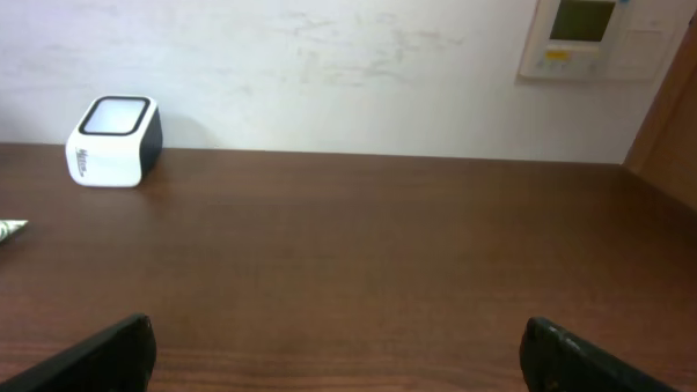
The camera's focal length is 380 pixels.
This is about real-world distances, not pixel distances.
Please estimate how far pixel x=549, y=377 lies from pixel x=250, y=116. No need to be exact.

Approx. 57 centimetres.

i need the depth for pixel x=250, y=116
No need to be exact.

Approx. 59 centimetres.

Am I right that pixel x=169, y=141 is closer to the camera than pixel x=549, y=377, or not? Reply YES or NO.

NO.

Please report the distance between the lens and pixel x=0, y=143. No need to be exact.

Approx. 57 centimetres.

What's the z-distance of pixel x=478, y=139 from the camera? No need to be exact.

Approx. 65 centimetres.

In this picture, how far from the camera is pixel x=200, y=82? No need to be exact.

Approx. 56 centimetres.

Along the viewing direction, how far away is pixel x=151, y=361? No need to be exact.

Approx. 9 centimetres.

